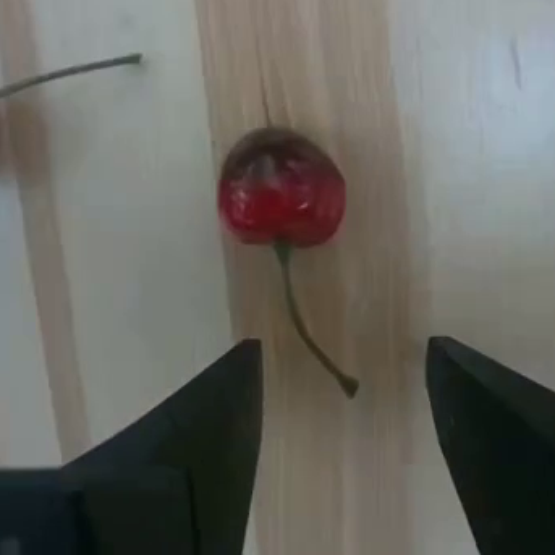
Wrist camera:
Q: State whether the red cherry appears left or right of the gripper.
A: Left.
